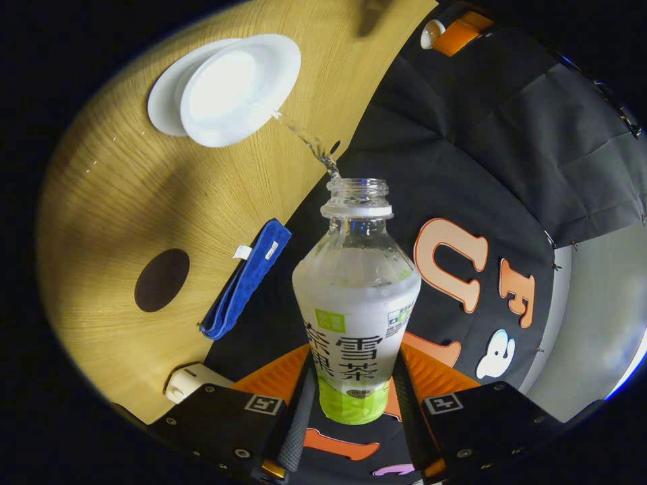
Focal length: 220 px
what depth is the surface at (321, 322) at
Use cm. Use a full sentence.
=> The distance between the lens and the surface at (321, 322) is 7.7 cm.
How far back from the lens is the surface at (532, 298) (cm)? Use a full sentence.
=> The surface at (532, 298) is at a depth of 60.8 cm.
how far between the surface at (408, 142) and the surface at (492, 374)
Use cm. Use a full sentence.
=> Measured in 3D, the distance from the surface at (408, 142) to the surface at (492, 374) is 106.6 cm.
How far back from the lens is the surface at (410, 159) (cm)? Use a full sentence.
=> The surface at (410, 159) has a depth from the camera of 65.6 cm.
Depth check: is the surface at (446, 201) in front of the surface at (368, 208) from the camera's point of view?
=> no
